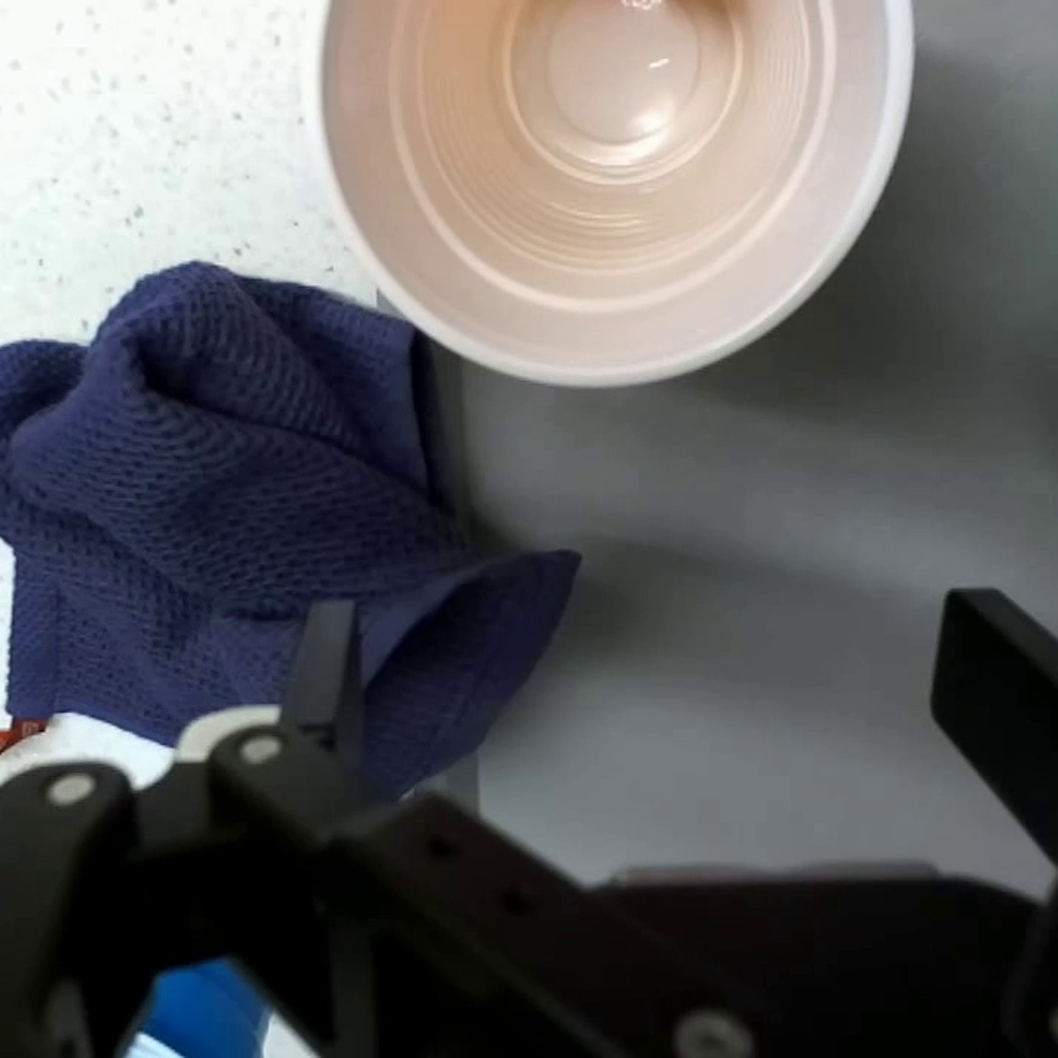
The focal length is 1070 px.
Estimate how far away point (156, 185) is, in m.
0.309
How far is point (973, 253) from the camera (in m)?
0.276
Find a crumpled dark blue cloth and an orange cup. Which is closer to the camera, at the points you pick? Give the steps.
Crumpled dark blue cloth: at (204, 454), depth: about 25.2 cm
Orange cup: at (614, 266), depth: about 22.6 cm
Comparison: 22.6 < 25.2
Closer: orange cup
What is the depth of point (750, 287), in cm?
18.5
